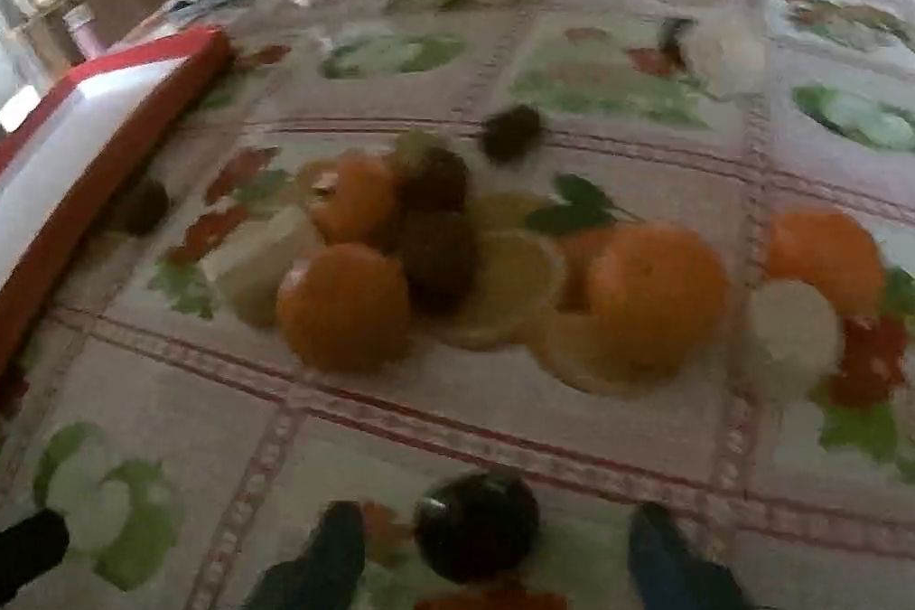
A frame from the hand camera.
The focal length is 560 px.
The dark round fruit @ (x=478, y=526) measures 27 mm across.
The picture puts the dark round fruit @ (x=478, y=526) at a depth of 112 mm.
